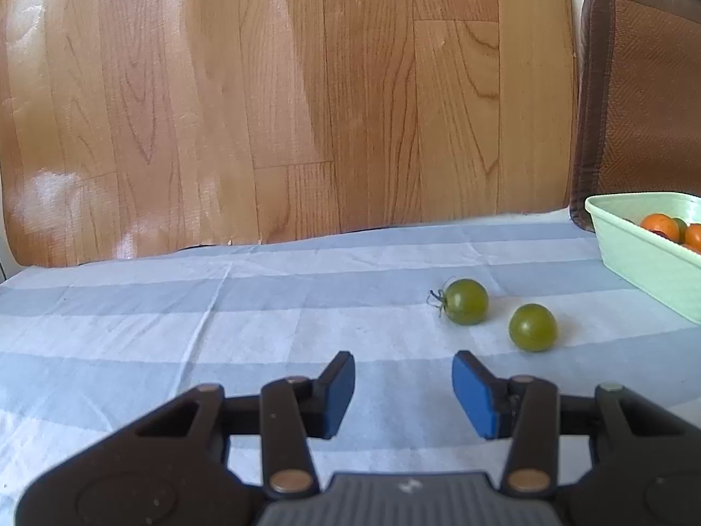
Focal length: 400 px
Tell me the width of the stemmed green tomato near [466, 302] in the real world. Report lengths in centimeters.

About 2.9cm

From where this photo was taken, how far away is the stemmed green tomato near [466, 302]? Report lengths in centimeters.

About 24.0cm

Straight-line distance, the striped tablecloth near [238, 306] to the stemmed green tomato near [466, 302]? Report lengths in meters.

About 0.163m

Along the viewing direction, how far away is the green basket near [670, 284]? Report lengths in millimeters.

About 244mm

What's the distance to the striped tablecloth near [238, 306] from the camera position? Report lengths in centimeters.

About 27.5cm

